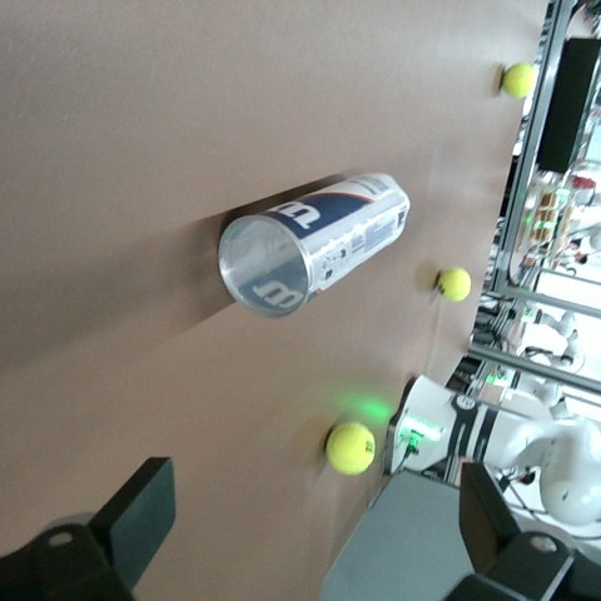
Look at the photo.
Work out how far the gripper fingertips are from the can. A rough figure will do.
About 19 centimeters.
